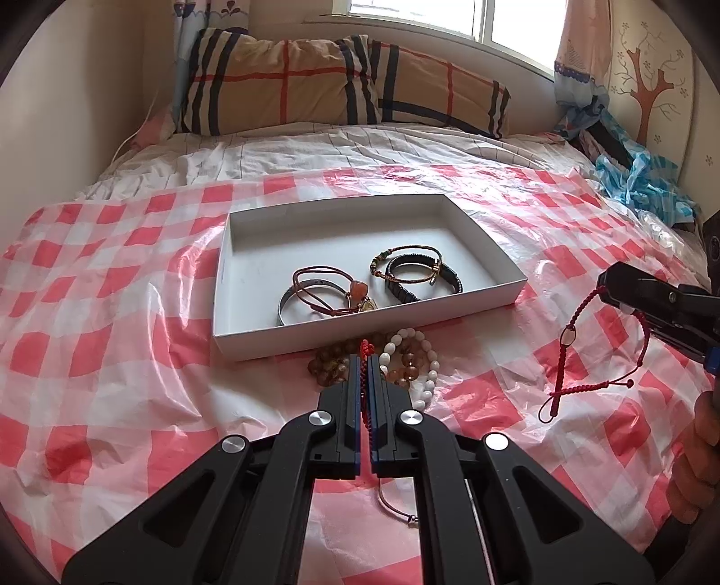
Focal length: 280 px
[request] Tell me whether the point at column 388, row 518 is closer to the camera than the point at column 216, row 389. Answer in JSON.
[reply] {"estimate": true}
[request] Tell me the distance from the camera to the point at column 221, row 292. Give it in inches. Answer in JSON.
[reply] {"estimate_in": 8.6}
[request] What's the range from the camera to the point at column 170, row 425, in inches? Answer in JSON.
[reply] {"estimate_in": 5.7}
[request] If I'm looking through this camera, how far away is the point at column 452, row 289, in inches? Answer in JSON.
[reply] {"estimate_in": 10.8}
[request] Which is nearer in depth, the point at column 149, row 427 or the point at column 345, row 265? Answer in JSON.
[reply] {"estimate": "point at column 149, row 427"}
